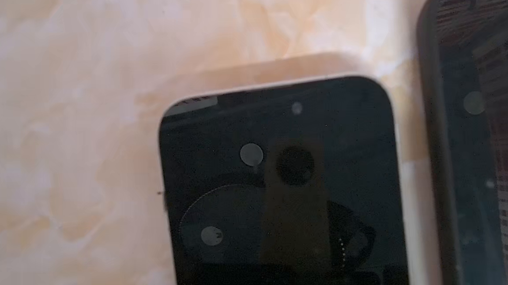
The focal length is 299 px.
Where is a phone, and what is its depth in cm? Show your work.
Pixel: (287, 239)
Endpoints: (177, 282), (406, 259)
Size in the image = √((406 - 177)² + (282 - 259)²) = 230 px
Physical size ≈ 6.9 cm
Distance from the camera = focal length · physical size / size in the image = 299 · 6.9 / 230 = 9.0 cm
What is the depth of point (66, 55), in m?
0.099
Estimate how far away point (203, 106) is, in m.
0.089
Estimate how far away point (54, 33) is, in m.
0.100
